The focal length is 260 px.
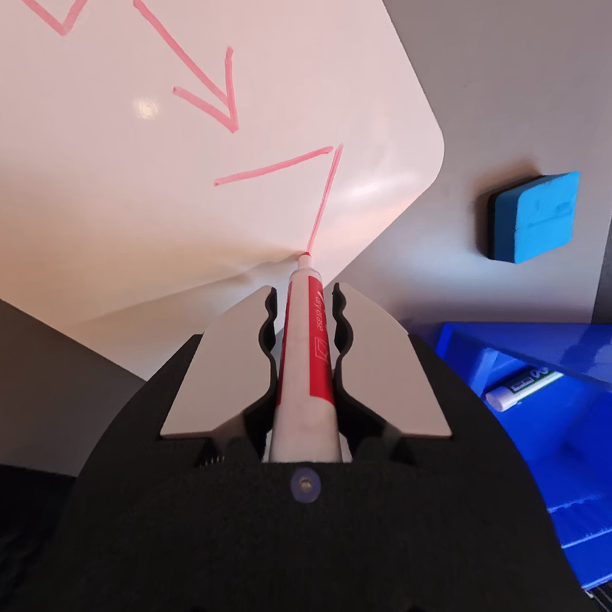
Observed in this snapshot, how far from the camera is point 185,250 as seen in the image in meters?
0.139

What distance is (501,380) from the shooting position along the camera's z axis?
0.249 metres

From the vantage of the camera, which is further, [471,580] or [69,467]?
[69,467]

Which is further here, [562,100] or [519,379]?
[519,379]

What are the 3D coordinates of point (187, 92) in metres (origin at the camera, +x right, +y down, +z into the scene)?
(-0.054, -0.096, 0.116)

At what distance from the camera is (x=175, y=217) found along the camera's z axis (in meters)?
0.132

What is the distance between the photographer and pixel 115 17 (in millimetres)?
102

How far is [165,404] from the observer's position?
69 millimetres

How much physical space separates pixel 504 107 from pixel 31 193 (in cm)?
25.8

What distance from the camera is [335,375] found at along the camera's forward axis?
0.079 m

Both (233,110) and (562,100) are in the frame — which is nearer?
(233,110)

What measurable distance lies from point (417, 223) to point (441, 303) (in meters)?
0.068

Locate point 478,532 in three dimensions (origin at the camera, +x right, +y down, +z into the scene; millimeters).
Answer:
(29, 38, 44)

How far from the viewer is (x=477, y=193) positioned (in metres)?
0.174

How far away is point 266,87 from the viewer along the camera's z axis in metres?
0.123

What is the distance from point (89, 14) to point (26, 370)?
168 millimetres

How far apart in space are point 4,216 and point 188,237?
0.246 feet

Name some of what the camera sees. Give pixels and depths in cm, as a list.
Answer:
- green-labelled marker [521,389]: 23.7 cm
- whiteboard [132,198]: 12.5 cm
- bin [546,430]: 31.1 cm
- red-and-white marker [306,364]: 7.9 cm
- blue eraser [533,217]: 16.8 cm
